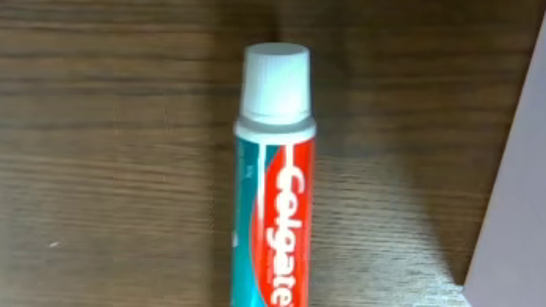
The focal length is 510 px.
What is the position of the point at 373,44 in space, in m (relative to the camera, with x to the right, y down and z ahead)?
(0.028, -0.031, 0.150)

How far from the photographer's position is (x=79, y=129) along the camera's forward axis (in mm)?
148

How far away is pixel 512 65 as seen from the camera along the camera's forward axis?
6.16 inches

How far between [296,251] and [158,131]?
5.4 centimetres

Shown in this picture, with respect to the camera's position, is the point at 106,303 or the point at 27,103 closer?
the point at 27,103

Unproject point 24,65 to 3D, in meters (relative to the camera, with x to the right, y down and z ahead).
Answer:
(-0.071, -0.025, 0.140)

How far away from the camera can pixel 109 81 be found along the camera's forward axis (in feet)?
0.473

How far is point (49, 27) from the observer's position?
0.449 feet

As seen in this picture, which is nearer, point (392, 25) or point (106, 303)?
point (392, 25)

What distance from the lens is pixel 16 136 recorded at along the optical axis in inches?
5.76

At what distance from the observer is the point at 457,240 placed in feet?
0.575

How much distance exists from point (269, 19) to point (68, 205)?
84mm

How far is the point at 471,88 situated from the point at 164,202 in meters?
0.098

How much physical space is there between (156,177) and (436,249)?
3.76 inches

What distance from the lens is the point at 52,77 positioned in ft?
0.465

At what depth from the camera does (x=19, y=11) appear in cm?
13.4

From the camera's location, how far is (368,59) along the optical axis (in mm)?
151

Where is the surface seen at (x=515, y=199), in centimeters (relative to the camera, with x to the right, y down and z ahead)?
(7.1, 1.4, 15.8)

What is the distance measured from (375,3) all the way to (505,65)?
4.3 cm

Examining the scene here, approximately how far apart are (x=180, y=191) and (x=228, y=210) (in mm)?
17
